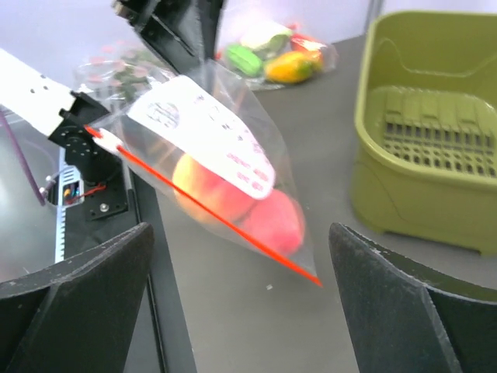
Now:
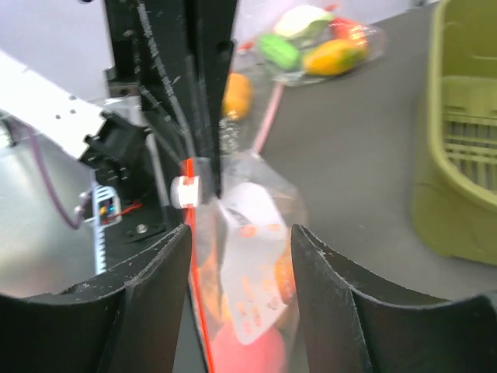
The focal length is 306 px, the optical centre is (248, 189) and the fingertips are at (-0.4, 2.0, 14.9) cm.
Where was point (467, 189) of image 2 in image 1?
[386, 158]
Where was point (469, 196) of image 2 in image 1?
[387, 164]
